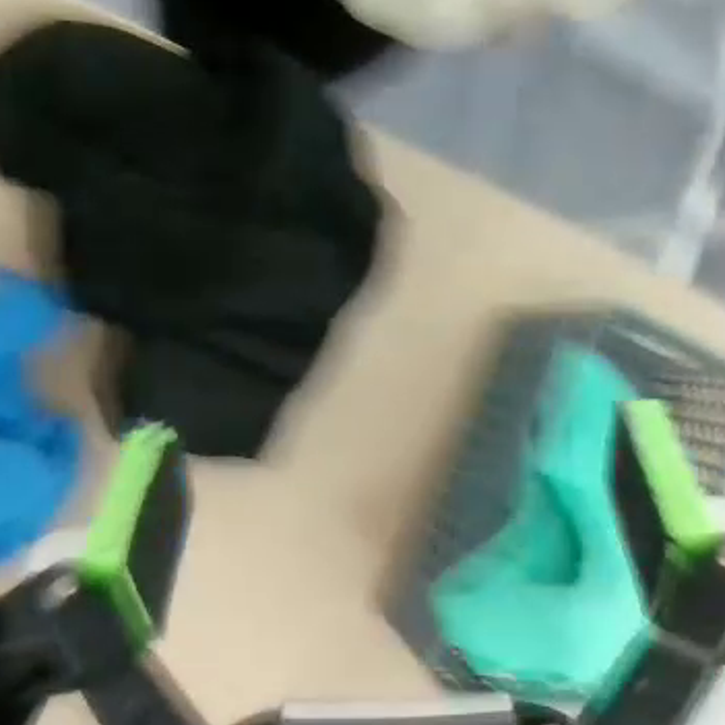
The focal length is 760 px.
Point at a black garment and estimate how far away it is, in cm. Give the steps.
Pixel: (222, 215)
Opposite edges: (68, 280), (348, 138)
Apparent span = √((348 − 68)² + (280 − 138)²) = 314 px
Real span ≈ 19.8 cm
Depth = focal length × real span / apparent span = 760 × 19.8 / 314 = 47.9 cm
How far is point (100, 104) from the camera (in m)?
0.439
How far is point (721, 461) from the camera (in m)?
0.590
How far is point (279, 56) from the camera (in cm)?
45.5
